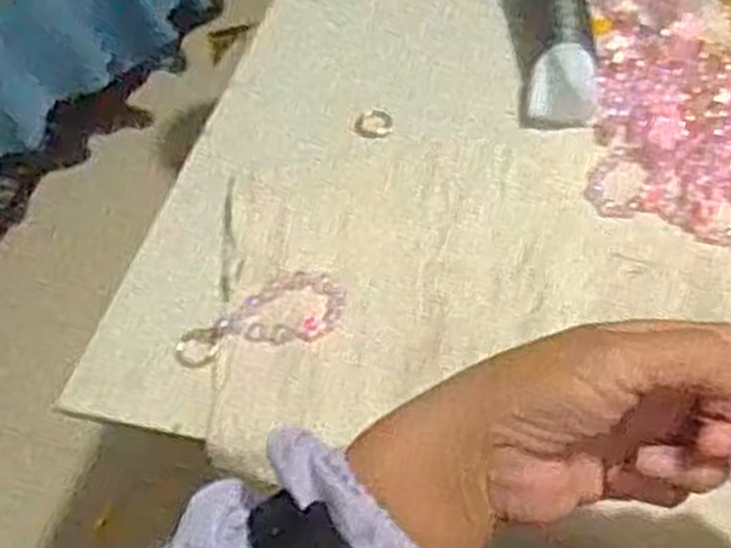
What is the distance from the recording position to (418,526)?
0.316m

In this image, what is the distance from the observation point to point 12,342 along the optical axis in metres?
1.237

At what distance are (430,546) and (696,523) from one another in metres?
0.188

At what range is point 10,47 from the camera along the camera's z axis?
1.128m

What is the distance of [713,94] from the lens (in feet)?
1.816

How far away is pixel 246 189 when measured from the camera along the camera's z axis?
1.976ft

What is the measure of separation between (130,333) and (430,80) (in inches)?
10.21

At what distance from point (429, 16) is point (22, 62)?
63.9 cm

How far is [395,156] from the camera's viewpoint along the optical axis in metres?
0.608

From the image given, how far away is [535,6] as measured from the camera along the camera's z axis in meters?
0.644

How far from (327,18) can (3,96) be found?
0.592 m

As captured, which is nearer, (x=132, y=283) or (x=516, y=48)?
(x=132, y=283)

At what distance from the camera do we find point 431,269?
1.801ft

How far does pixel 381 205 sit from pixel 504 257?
3.51 inches

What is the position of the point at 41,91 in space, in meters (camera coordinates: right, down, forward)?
(-0.369, -0.213, 1.178)

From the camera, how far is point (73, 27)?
1.188 meters

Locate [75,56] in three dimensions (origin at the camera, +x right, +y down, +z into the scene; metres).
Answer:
(-0.338, -0.261, 1.202)

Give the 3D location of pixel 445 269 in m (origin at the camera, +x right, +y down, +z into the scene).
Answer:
(0.050, -0.003, 0.547)

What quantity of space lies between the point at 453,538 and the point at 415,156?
0.333 m
